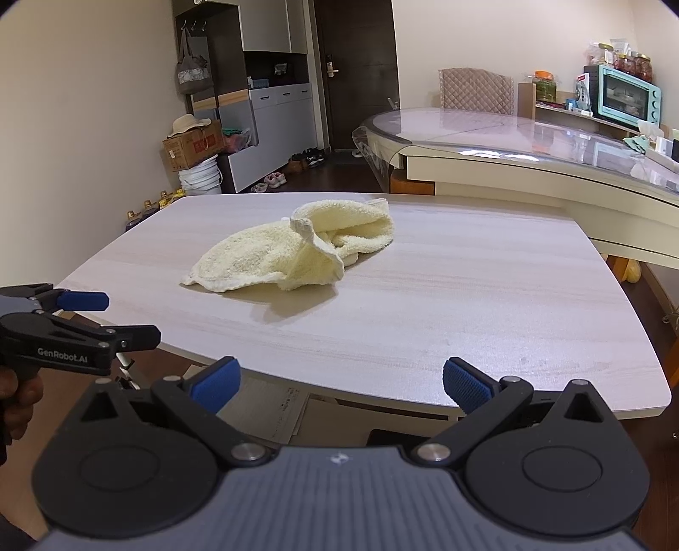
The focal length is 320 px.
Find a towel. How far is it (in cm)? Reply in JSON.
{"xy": [340, 228], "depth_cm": 34.0}
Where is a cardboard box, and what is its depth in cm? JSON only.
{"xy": [189, 148], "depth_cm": 179.8}
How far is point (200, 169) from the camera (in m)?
1.917
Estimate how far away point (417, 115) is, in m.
0.795
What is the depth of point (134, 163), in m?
1.651
